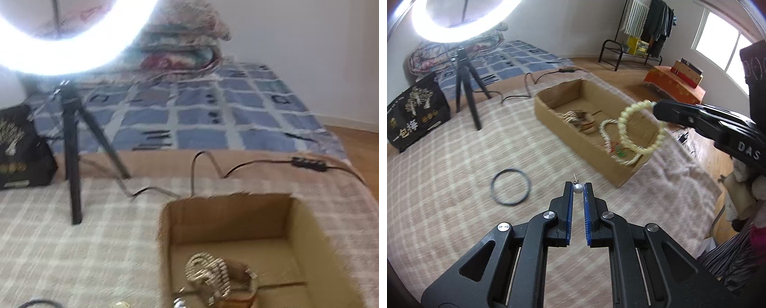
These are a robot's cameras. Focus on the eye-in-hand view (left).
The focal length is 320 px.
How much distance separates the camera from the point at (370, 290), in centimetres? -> Approx. 31.2 cm
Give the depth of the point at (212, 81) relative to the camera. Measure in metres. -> Approx. 1.186 m
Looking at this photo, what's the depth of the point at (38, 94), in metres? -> Approx. 1.157 m
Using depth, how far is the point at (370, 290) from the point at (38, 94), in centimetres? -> Approx. 123.0 cm
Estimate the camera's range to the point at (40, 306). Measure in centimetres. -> Approx. 28.8 cm
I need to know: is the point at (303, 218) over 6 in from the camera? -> Yes
